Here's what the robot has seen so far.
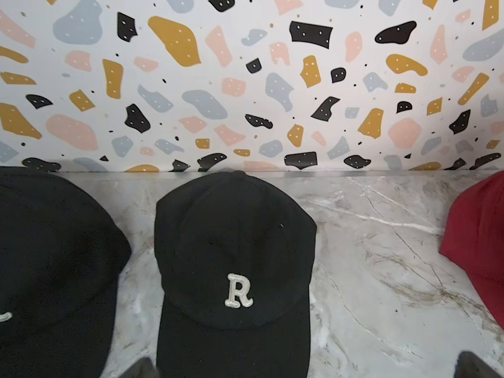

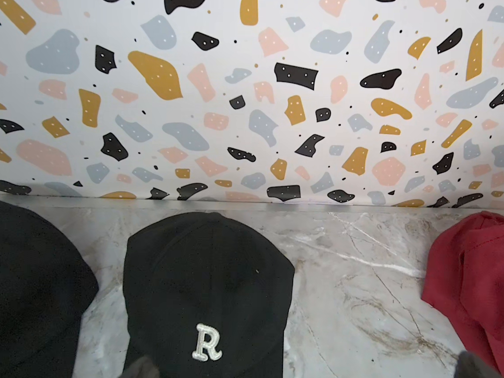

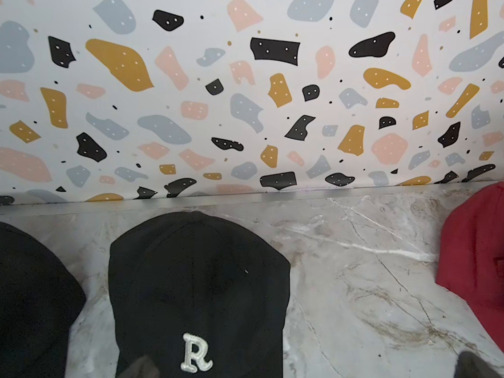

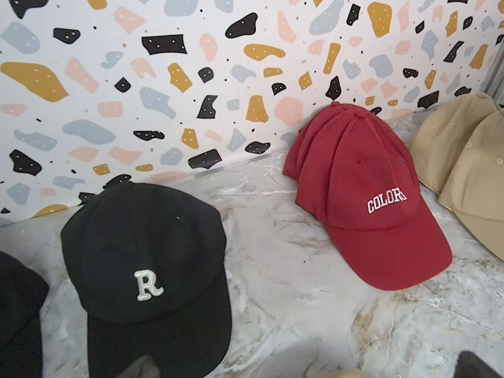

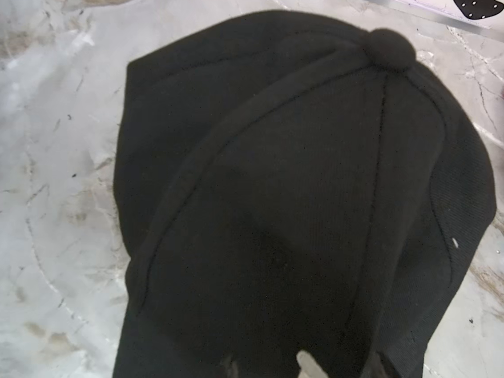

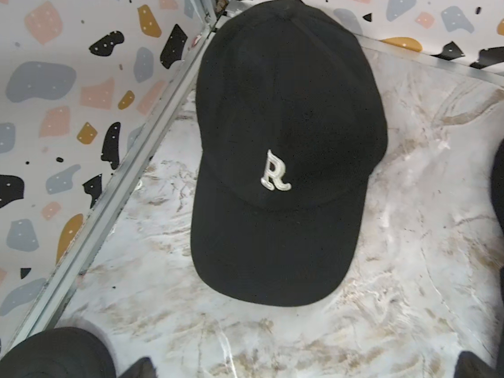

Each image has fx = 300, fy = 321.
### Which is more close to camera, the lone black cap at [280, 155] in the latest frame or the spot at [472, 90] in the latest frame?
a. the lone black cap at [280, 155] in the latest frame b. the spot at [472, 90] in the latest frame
a.

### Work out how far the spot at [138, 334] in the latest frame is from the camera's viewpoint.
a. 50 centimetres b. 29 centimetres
b.

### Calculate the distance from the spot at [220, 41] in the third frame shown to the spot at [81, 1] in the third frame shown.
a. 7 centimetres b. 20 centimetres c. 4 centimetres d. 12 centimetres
d.

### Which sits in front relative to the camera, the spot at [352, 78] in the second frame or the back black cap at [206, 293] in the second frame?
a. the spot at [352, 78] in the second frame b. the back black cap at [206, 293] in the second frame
b.

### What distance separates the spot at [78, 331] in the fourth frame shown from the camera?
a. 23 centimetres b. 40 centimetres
b.

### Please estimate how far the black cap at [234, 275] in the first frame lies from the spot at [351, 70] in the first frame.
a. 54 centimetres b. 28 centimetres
b.

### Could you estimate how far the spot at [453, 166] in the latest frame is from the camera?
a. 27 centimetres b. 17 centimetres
a.

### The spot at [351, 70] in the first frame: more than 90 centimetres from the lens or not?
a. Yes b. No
b.

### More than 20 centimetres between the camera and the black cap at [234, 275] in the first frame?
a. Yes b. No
a.

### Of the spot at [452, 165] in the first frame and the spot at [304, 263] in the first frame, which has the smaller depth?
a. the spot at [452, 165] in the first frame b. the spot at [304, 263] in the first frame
b.

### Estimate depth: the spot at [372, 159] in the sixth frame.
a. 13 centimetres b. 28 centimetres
b.

